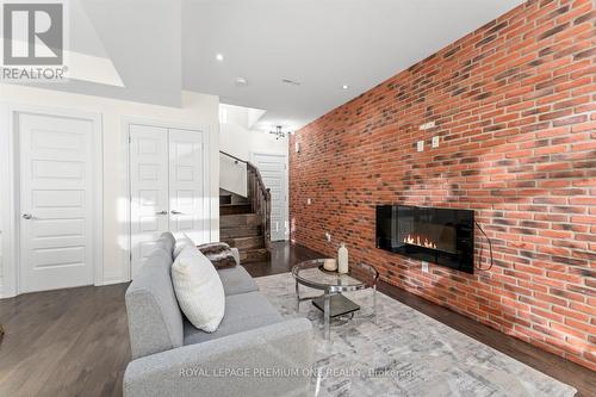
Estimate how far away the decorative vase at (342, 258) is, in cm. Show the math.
Edge pixels: (342, 242), (343, 274)
Real span ≈ 30.1 cm
Apparent span = √((343 − 342)² + (274 − 242)²) = 32 px
Focal length ≈ 250 px
Depth = focal length × real span / apparent span = 250 × 30.1 / 32 = 235.2 cm
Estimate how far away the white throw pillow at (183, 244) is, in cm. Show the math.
Edge pixels: (176, 233), (176, 256)
Real span ≈ 19.8 cm
Apparent span = 256 − 233 = 23 px
Depth = focal length × real span / apparent span = 250 × 19.8 / 23 = 215.2 cm
